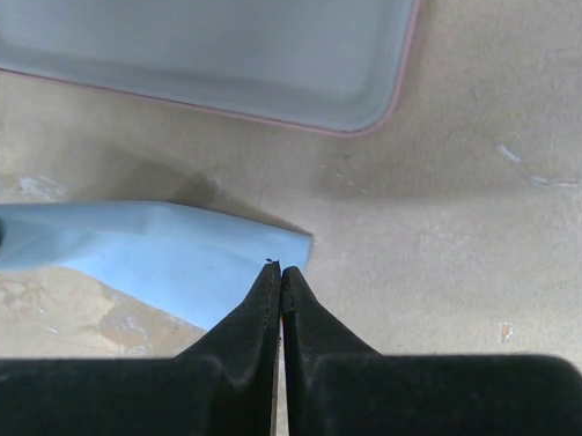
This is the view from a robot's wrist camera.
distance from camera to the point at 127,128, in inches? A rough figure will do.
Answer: 7
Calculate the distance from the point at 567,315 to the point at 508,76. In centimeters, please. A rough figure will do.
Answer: 9
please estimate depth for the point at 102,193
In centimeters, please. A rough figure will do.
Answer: 20
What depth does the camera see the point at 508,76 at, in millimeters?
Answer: 143
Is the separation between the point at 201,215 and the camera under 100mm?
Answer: No.
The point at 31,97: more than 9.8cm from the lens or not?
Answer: Yes.
